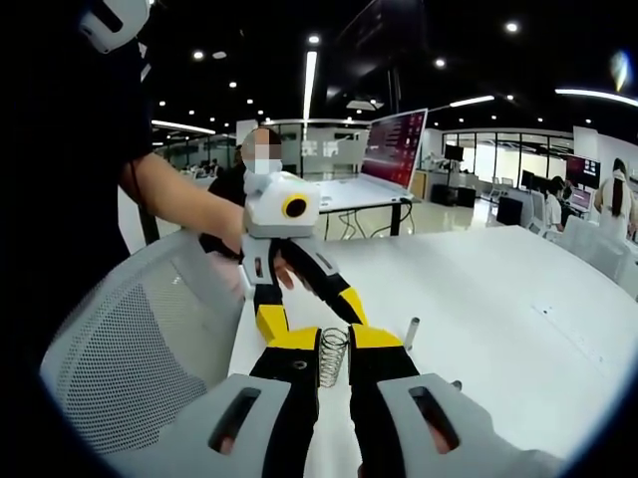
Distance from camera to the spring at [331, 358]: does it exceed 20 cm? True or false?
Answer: false
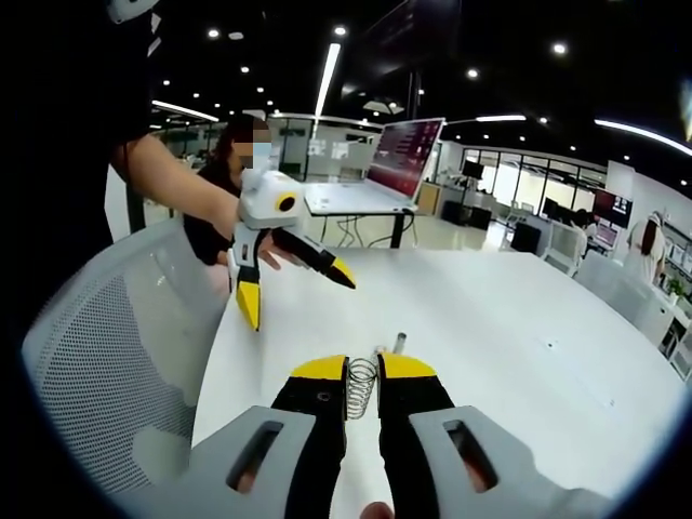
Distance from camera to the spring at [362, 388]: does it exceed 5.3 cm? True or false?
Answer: true
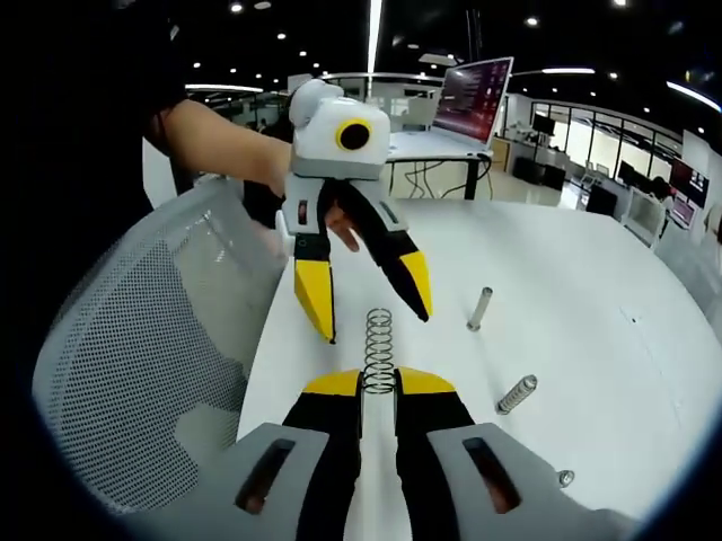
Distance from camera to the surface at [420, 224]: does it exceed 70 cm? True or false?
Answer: false
